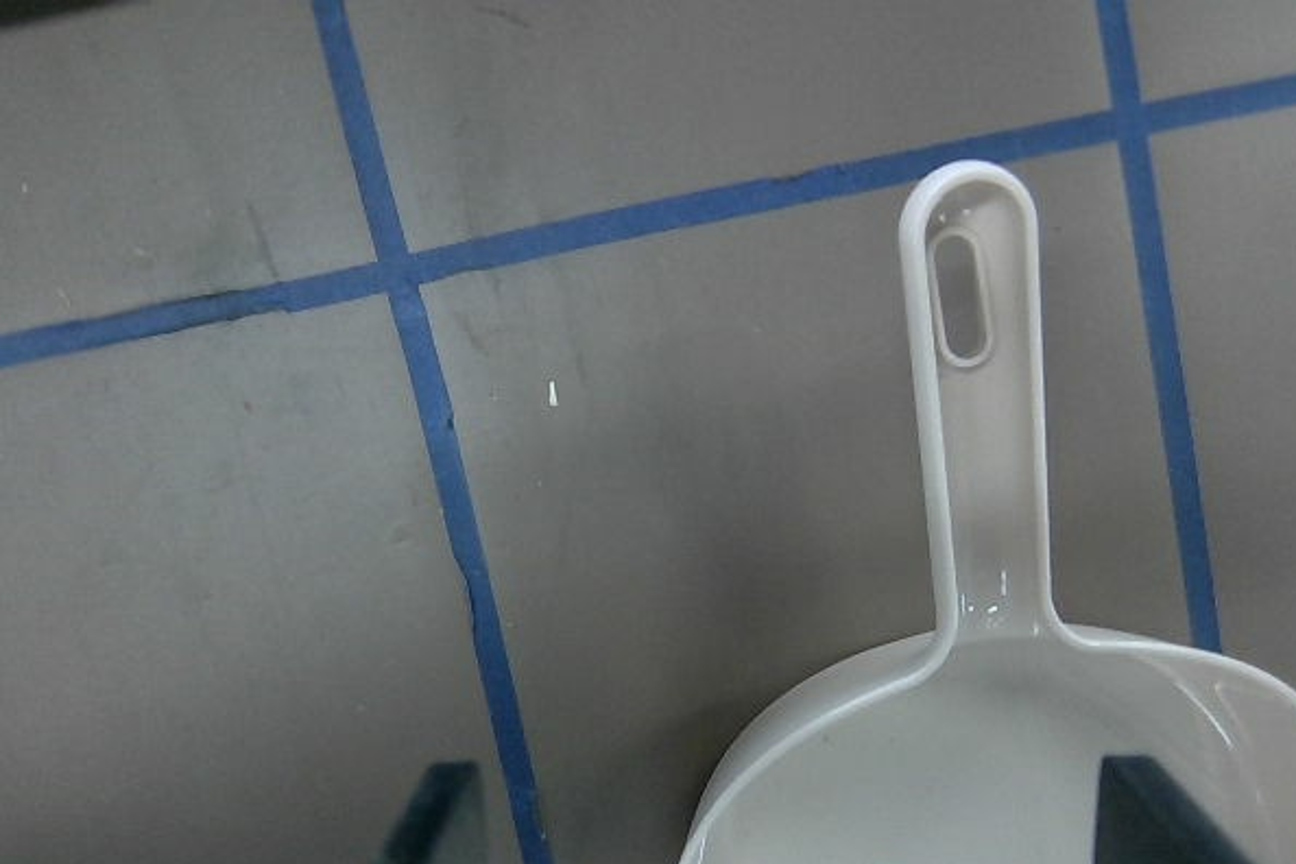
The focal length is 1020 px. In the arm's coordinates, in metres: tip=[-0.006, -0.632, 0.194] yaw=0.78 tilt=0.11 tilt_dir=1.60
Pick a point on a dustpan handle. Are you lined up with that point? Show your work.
Dustpan handle: pixel (967, 219)
Going straight down, the gripper lands at: (721, 571)
Offset right in the image ≈ 0.080 m
Offset up in the image ≈ 0.112 m
Image right, in the arm's axes = (cos(yaw), sin(yaw)) = (cos(0.78), sin(0.78)) = (0.711, 0.703)
Image up, in the arm's axes = (-sin(yaw), cos(yaw)) = (-0.703, 0.711)
Move = offset right × image right + offset up × image up = 0.080 × (0.711, 0.703) + 0.112 × (-0.703, 0.711) = (-0.022, 0.136) m
New position = tip + move = (-0.006, -0.632) + (-0.022, 0.136) = (-0.028, -0.496) m
Length of the move = √((-0.022)² + 0.136²) = 0.138 m
Lined up (within 0.02 m)? 0.138 ≥ 0.02, so no
